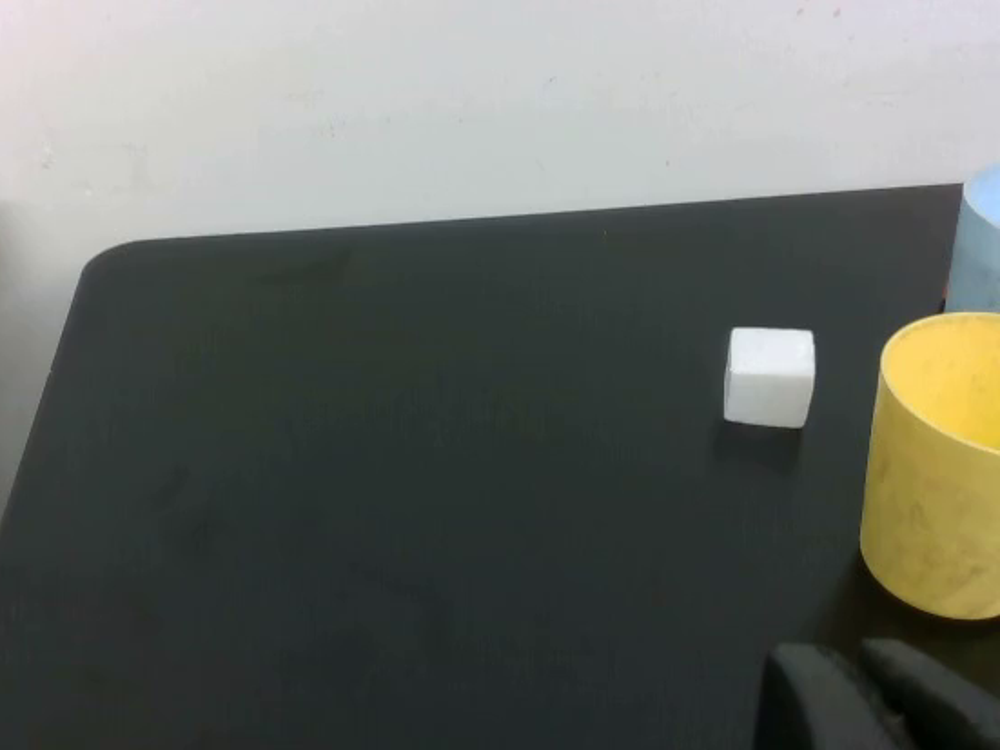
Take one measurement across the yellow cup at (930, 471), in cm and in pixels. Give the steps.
Real span ~ 10.3 cm
Opposite edges: (930, 318), (930, 611)
Span in pixels = 611 - 318 = 293 px
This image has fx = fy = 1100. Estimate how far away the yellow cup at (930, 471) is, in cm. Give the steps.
Depth = focal length * real span / span in pixels = 1100 * 10.3 / 293 = 38.7 cm
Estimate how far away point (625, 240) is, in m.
0.618
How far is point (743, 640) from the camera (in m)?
0.392
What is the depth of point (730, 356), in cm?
48.5
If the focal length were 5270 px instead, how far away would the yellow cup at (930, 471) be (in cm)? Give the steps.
Depth = focal length * real span / span in pixels = 5270 * 10.3 / 293 = 185.3 cm
